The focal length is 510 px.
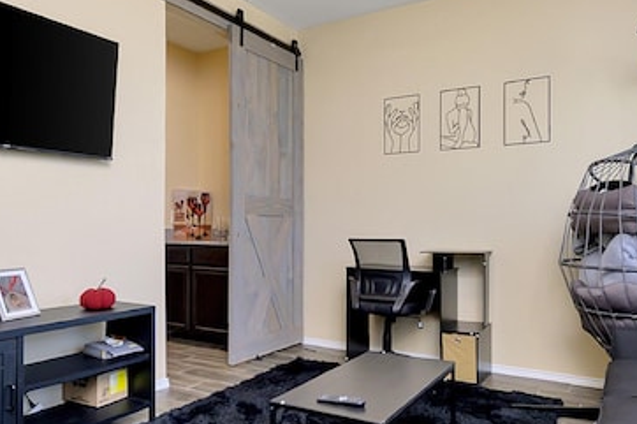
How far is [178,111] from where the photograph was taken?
5752 millimetres

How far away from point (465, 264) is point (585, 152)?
48.1 inches

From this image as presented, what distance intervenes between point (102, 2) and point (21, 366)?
2.20 metres

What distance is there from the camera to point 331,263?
482cm

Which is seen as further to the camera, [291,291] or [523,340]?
[291,291]

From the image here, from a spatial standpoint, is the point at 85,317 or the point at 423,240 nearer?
the point at 85,317

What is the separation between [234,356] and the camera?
409cm

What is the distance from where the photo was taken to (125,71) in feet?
11.0

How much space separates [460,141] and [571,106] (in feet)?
2.79

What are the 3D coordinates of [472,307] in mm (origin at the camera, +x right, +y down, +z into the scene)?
(1247, 771, 4127)

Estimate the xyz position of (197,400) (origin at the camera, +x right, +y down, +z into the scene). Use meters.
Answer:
(-0.77, 1.21, 3.28)

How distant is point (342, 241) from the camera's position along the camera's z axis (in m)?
4.79

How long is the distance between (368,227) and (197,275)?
169 cm

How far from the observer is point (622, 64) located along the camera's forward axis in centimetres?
362

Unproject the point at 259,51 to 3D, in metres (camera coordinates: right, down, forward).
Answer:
(-0.51, -1.39, 4.47)

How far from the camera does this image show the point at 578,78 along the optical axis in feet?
12.3

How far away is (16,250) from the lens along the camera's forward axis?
275 centimetres

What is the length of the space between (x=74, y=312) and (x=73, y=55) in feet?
4.81

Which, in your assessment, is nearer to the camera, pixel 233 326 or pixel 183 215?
pixel 233 326

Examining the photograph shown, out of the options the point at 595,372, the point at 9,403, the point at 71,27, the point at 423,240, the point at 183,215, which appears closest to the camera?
the point at 9,403

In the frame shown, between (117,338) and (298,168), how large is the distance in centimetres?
245

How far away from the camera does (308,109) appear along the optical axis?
5013 millimetres

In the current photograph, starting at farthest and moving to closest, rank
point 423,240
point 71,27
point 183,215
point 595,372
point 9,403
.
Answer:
point 183,215, point 423,240, point 595,372, point 71,27, point 9,403
